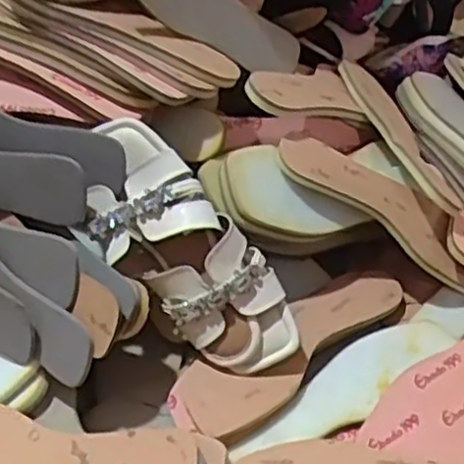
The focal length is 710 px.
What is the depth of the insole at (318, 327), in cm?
64.0
